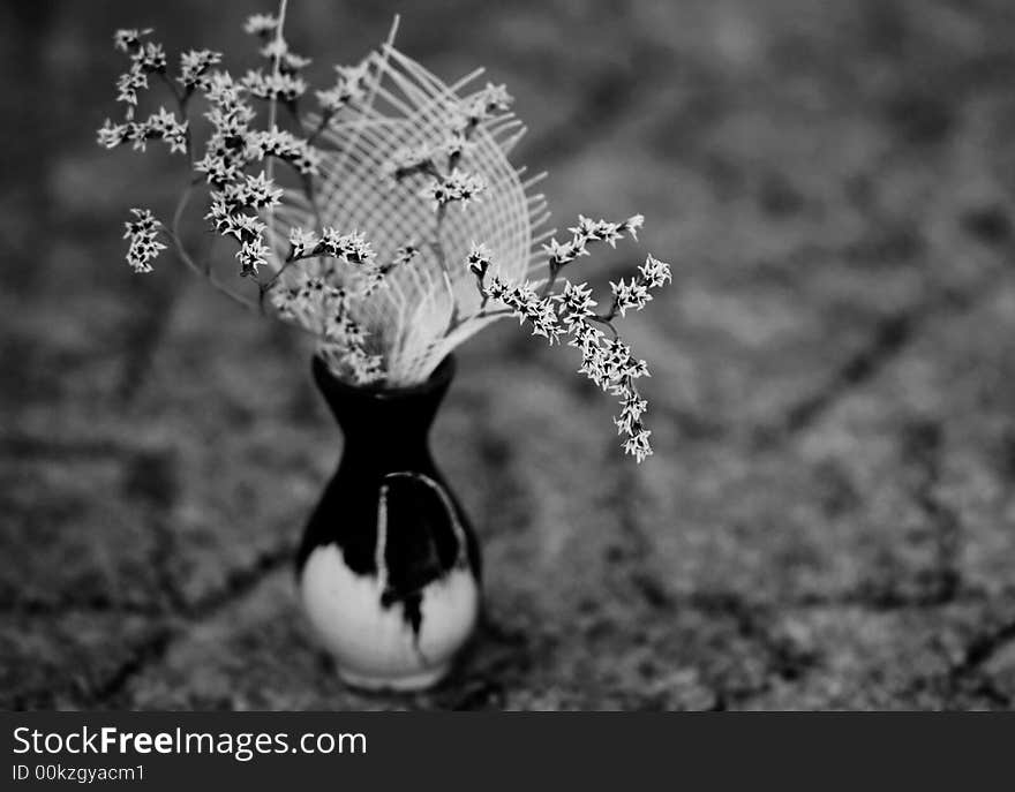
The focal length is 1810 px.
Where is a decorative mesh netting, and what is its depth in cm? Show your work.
Position in the image: (408, 216)
Endpoints: (392, 47), (438, 363)
Apparent span = sqrt((438 - 392)**2 + (363 - 47)**2) = 319 px
True span ~ 7.6 cm
Depth = focal length * true span / apparent span = 1810 * 7.6 / 319 = 43.1 cm
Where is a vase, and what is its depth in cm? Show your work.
Position in the image: (389, 541)
Endpoints: (382, 389), (396, 688)
Apparent span = sqrt((396 - 382)**2 + (688 - 389)**2) = 299 px
True span ~ 7.3 cm
Depth = focal length * true span / apparent span = 1810 * 7.3 / 299 = 44.2 cm
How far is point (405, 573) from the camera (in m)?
0.434
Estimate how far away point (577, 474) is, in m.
0.550
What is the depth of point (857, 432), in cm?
56.9
